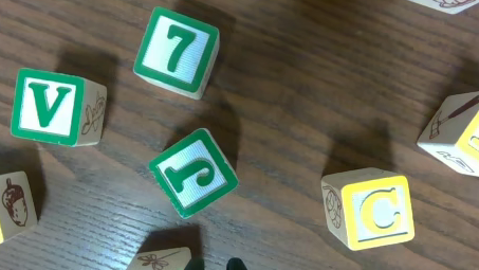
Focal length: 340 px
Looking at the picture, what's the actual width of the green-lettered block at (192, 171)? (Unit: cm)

3.0cm

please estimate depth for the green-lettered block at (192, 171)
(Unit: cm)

15.0cm

